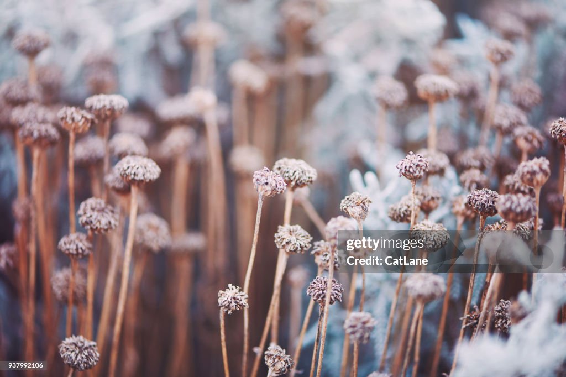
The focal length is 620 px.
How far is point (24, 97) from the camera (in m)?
0.25
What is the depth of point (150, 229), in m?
0.25
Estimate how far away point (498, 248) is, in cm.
18.3
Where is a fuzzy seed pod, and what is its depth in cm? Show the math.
Position in the image: (138, 169)
Opposite edges: (115, 166), (161, 172)
Size in pixels = sqrt((161 - 115)^2 + (172 - 166)^2) = 46 px
Real size: about 1.5 cm
Distance from the camera = focal length * real size / size in pixels = 620 * 1.5 / 46 = 20.2 cm
